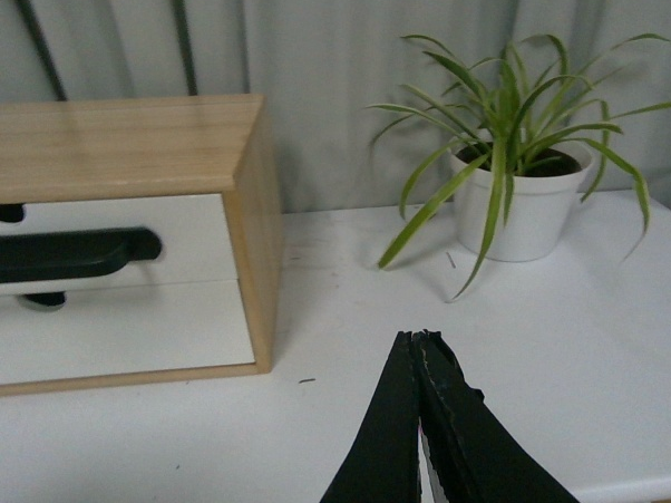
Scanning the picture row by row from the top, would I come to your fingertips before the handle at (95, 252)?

No

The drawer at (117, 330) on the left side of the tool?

Yes

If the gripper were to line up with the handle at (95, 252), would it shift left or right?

Left

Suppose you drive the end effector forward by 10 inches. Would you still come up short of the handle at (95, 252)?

No

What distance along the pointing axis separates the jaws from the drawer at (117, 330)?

About 0.221 meters

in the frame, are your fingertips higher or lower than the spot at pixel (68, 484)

Higher

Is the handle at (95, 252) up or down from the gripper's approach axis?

Down

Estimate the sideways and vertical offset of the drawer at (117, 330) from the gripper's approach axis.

0.221 meters left, 0.194 meters down

